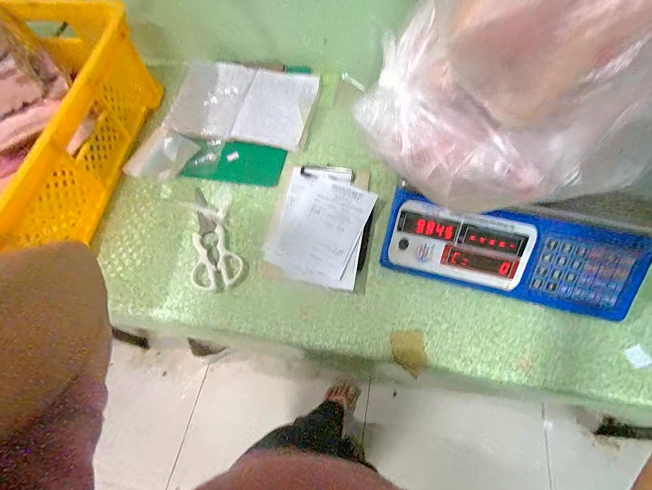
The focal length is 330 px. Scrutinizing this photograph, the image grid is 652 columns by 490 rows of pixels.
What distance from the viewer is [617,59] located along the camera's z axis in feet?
0.704

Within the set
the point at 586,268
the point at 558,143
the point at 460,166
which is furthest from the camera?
the point at 586,268

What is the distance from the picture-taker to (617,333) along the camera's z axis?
45.4cm

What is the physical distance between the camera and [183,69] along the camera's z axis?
716 millimetres

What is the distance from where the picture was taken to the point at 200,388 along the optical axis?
3.867ft

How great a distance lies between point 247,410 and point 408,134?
113.2 centimetres

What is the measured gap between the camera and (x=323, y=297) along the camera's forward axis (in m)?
0.482

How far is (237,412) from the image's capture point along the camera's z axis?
45.41 inches

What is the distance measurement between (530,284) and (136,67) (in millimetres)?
768

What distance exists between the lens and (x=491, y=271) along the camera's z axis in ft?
1.497

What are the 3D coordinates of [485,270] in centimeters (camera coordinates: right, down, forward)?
(22.3, 3.6, 45.8)

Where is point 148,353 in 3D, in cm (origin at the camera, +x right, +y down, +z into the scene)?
(-64.4, 39.4, 118.9)

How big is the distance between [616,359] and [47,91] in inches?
36.42

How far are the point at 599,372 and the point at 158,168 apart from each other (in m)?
0.748

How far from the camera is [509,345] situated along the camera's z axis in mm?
452

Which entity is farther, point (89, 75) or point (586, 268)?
point (89, 75)

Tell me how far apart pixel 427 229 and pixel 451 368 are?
19.0 centimetres

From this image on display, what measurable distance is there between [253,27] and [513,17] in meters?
0.633

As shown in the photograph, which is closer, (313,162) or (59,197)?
(59,197)

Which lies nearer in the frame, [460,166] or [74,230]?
[460,166]

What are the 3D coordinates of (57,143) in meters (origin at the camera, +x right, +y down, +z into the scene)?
(-0.361, -0.136, 0.440)

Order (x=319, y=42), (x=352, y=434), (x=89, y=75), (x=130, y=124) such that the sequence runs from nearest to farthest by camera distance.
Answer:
(x=89, y=75) < (x=130, y=124) < (x=319, y=42) < (x=352, y=434)

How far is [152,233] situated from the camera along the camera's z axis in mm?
541
